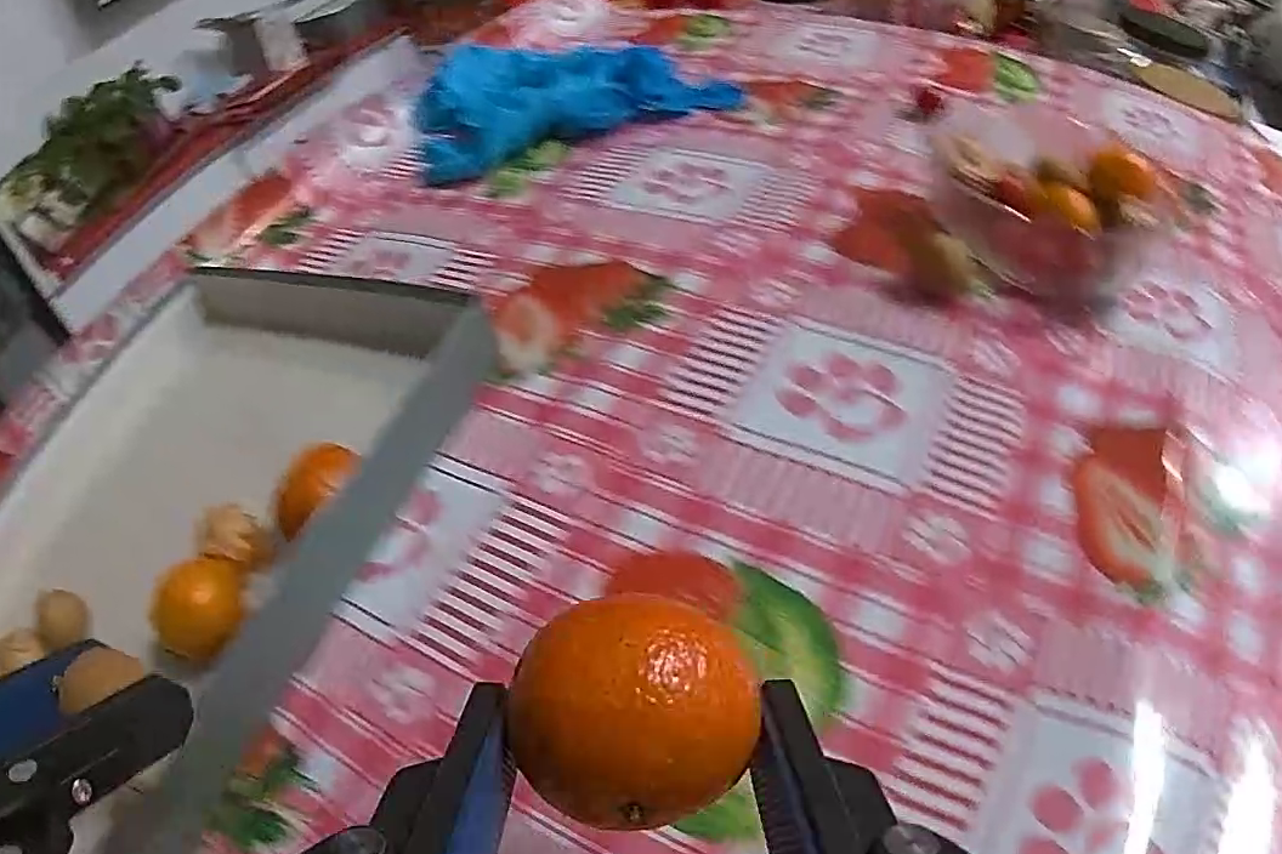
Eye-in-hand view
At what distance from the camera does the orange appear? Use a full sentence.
Along the camera's viewing axis, the orange is 0.101 meters out.
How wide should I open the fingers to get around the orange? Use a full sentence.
The estimated width of the orange is 0.037 meters.
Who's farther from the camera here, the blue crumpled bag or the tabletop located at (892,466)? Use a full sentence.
Comparing the tabletop and the blue crumpled bag, the more distant object is the blue crumpled bag.
